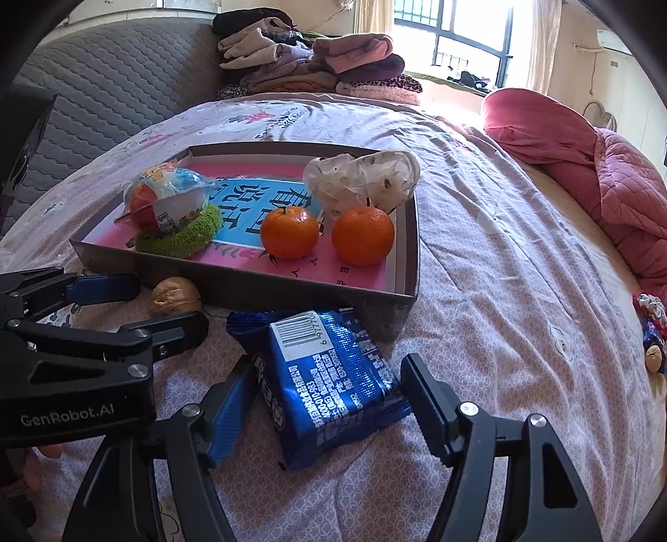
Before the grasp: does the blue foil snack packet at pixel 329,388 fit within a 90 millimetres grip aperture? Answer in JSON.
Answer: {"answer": true}
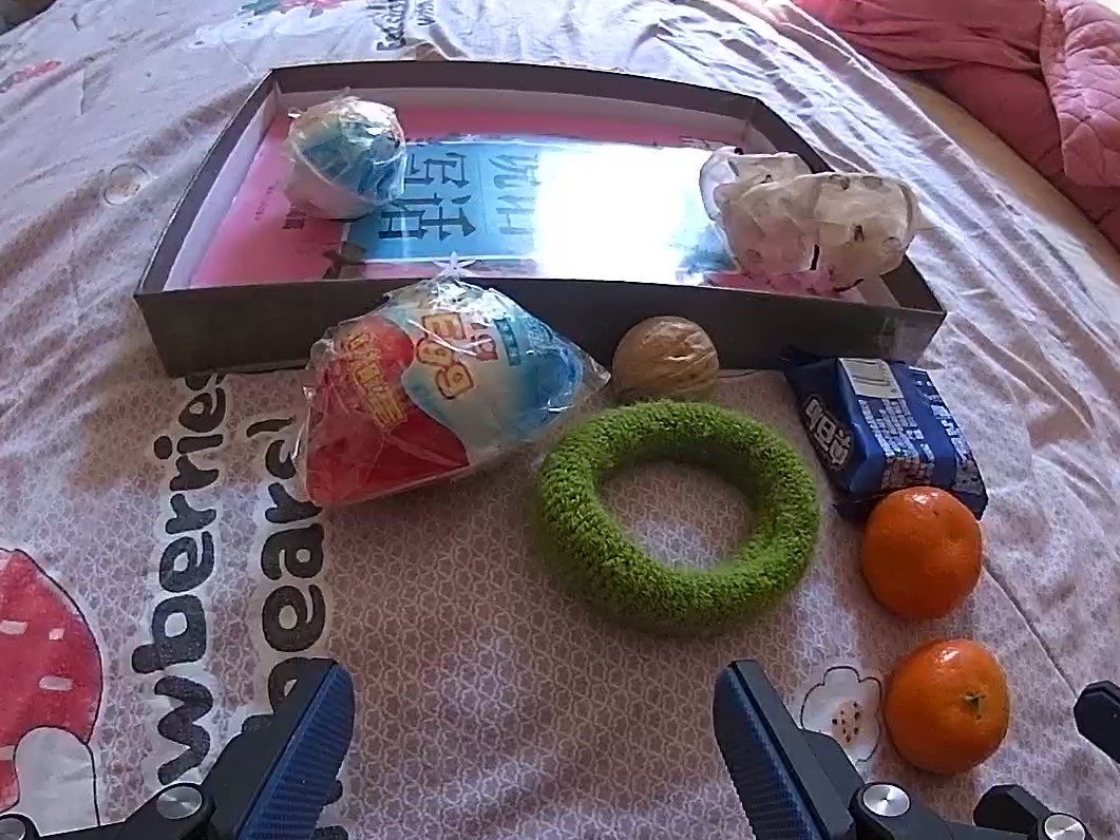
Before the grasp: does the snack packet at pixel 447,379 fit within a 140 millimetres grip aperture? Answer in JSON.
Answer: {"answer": true}
